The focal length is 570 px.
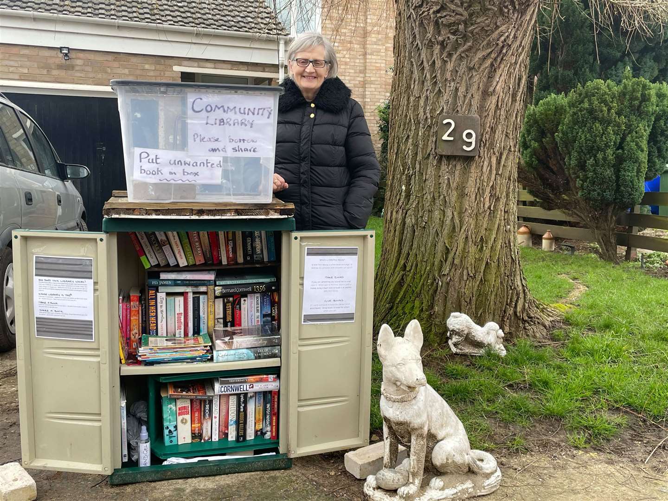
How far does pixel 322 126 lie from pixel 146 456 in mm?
1978

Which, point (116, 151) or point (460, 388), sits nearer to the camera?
point (460, 388)

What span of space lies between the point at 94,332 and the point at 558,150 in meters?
7.35

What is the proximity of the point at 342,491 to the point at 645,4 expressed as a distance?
563 centimetres

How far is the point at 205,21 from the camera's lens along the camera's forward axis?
1101cm

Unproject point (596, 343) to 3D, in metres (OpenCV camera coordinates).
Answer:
(2.01, 0.71, 4.37)

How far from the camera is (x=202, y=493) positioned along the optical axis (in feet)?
8.87

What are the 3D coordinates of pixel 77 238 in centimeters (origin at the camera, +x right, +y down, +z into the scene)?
(-115, -6, 256)

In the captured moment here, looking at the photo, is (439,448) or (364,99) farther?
(364,99)

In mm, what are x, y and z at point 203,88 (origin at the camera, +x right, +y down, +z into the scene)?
(-567, -706, 2482)

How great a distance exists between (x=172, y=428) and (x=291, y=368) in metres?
0.73

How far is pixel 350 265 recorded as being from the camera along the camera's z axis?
290 cm

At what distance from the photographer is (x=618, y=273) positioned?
7.14 metres

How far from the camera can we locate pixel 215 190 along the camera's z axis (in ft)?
8.55

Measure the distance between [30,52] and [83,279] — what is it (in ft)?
30.6

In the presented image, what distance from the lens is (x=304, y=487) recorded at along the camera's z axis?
9.08 feet

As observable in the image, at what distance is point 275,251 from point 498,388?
1776mm

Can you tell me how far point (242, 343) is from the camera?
9.63ft

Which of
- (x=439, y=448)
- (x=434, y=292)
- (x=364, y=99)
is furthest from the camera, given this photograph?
(x=364, y=99)

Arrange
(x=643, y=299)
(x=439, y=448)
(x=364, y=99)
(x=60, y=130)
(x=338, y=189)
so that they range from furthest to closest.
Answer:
1. (x=364, y=99)
2. (x=60, y=130)
3. (x=643, y=299)
4. (x=338, y=189)
5. (x=439, y=448)

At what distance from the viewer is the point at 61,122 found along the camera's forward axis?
31.6 ft

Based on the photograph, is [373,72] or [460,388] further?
[373,72]

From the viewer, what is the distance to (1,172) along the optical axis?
14.3 ft
